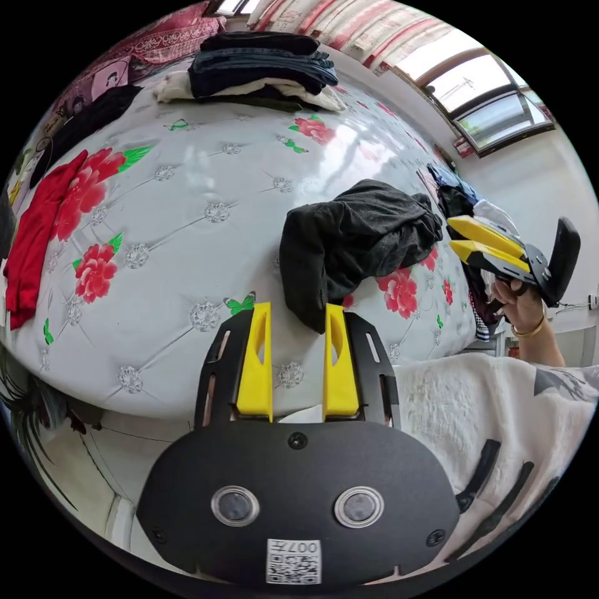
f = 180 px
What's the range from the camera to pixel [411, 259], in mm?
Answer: 358 mm from the camera.
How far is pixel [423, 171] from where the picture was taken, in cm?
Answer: 60.6 cm.
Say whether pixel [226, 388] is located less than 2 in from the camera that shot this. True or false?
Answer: false
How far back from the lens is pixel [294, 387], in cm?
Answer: The camera is 21.9 cm from pixel [294, 387].
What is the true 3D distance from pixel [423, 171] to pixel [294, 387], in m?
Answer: It comes to 1.079 m.
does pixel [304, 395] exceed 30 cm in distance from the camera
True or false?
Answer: false
